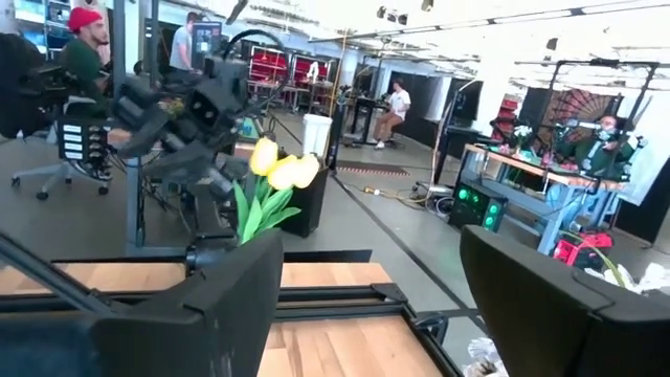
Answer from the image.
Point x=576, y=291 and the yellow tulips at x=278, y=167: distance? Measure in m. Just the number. 0.385
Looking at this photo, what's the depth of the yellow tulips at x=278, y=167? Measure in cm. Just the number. 42.8
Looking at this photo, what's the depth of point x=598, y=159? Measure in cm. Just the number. 288.1
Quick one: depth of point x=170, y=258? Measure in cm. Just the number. 72.1
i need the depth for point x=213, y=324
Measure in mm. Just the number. 60
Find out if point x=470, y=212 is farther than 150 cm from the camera Yes.
